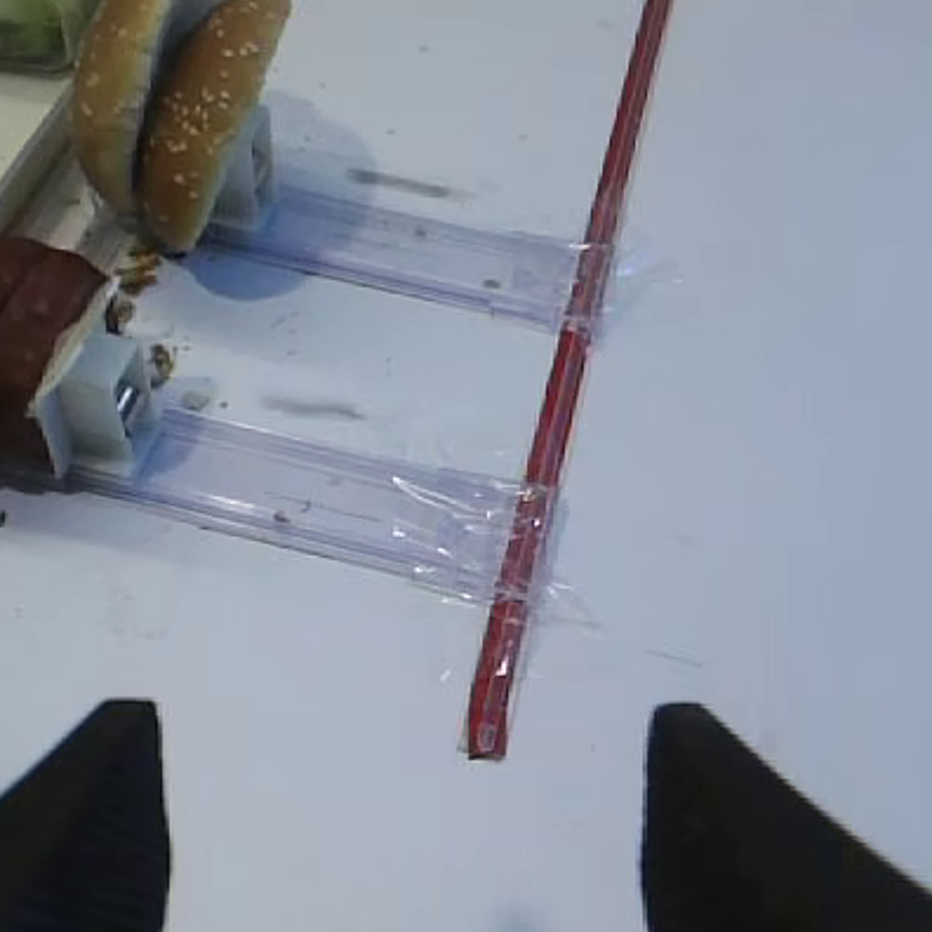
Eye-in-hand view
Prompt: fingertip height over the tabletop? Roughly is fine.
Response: approximately 0.17 m

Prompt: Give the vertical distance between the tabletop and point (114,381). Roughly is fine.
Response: approximately 0.04 m

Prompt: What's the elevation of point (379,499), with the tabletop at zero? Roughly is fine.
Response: approximately 0.00 m

